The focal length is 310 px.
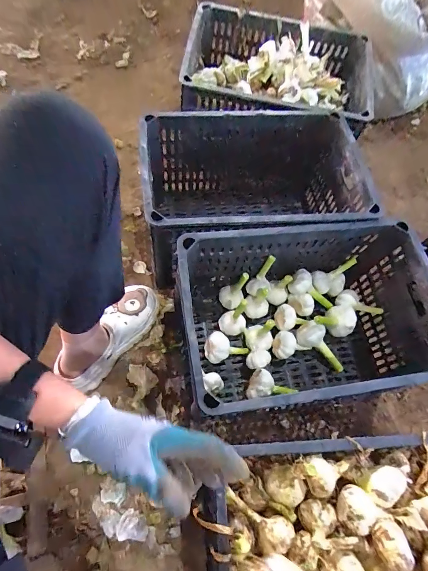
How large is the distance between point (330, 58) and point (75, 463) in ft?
3.862

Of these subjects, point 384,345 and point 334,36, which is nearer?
point 384,345

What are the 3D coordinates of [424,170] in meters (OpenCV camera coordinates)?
(0.652, -0.339, 1.074)

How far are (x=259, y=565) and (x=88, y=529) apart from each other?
417 mm

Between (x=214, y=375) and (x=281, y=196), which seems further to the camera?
(x=281, y=196)

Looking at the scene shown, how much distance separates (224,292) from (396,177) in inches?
27.62

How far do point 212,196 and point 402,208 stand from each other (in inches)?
23.36

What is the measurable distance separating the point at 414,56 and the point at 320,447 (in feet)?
3.533

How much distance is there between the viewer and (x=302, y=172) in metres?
0.868

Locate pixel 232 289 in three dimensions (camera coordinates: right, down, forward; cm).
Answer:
(3.6, 1.8, 67.8)

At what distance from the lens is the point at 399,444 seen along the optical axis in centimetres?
43.8

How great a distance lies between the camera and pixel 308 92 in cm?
85.9

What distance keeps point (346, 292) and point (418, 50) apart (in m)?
0.719

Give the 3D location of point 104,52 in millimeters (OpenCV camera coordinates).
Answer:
(-371, -752, 1128)

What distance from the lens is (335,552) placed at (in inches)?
13.72

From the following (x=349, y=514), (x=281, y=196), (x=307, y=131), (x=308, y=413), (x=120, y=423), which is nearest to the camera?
(x=120, y=423)

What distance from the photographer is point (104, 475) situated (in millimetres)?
548

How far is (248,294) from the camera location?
0.706 metres

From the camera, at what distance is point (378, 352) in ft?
2.267

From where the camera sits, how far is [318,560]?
1.117ft

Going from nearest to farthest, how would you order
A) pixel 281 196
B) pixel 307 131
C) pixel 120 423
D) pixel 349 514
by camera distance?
pixel 120 423 → pixel 349 514 → pixel 307 131 → pixel 281 196

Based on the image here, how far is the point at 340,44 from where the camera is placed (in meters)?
0.936
